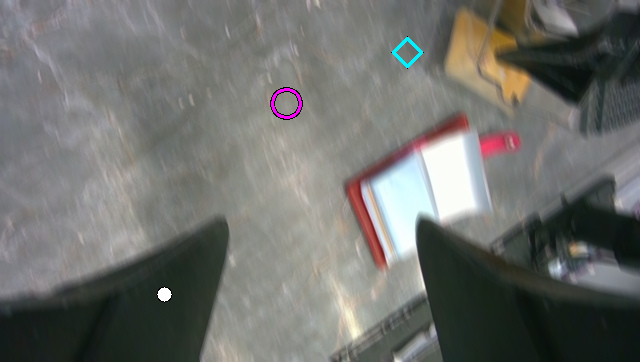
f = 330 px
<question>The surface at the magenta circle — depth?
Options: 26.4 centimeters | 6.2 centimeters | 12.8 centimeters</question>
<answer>26.4 centimeters</answer>
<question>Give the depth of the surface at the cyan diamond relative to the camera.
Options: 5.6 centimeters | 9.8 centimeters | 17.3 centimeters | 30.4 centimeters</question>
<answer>30.4 centimeters</answer>
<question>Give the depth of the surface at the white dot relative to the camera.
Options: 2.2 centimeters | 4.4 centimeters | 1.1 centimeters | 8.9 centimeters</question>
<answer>8.9 centimeters</answer>
